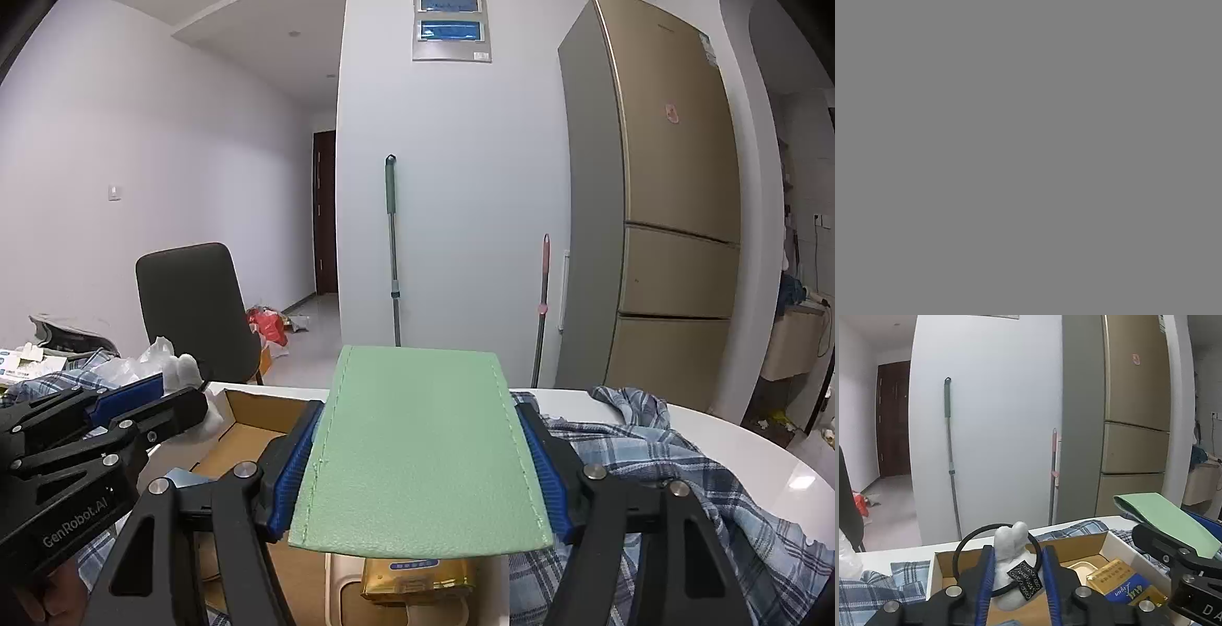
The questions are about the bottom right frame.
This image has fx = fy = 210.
Ranking the open cardboard box at (944, 567) and the small white plush toy at (1009, 540) by depth, the farther comes out as the open cardboard box.
The small white plush toy at (1009, 540) lies at a distance from the open cardboard box at (944, 567) of about 154 mm.
Seen from the camera, point (856, 572) lies at a depth of 170 mm.
When point (935, 617) and point (1149, 370) are compared by distance to the camera, the closer is point (935, 617).
The distance from the camera to point (995, 405) is 1213 mm.
Point (943, 465) and point (995, 405) sit about 471 mm from each other.
